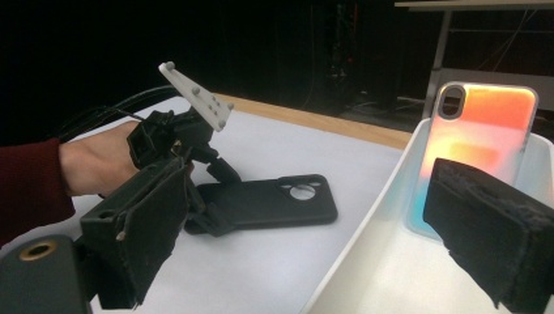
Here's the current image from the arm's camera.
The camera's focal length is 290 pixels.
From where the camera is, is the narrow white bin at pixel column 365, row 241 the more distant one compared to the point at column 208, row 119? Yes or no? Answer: no
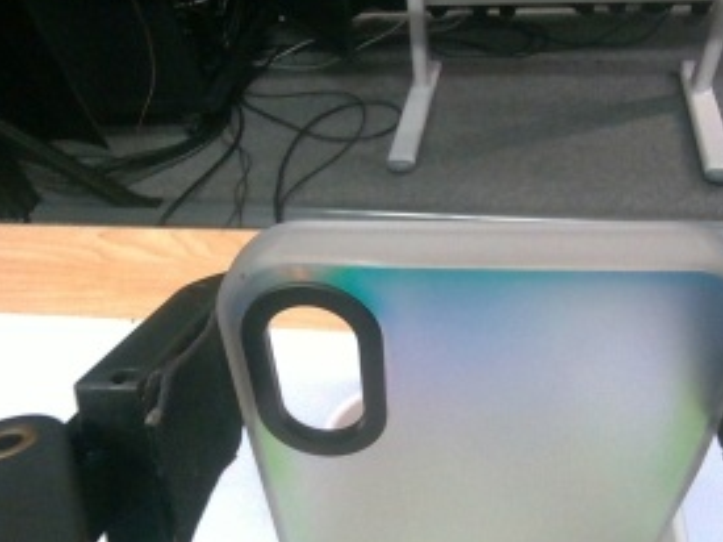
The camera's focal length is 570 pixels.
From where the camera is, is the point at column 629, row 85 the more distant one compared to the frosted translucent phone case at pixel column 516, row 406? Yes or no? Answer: yes
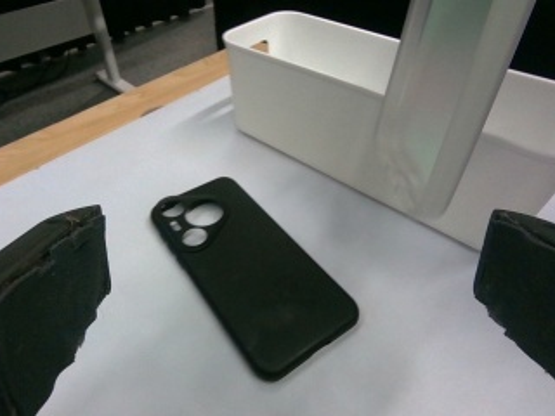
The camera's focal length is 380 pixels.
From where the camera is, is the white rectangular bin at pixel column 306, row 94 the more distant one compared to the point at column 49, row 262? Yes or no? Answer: yes
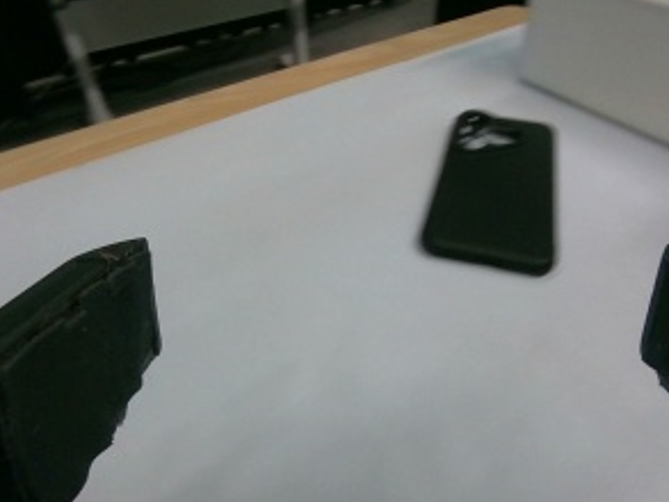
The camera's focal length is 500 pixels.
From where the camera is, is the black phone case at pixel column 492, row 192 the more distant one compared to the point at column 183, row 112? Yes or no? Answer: no
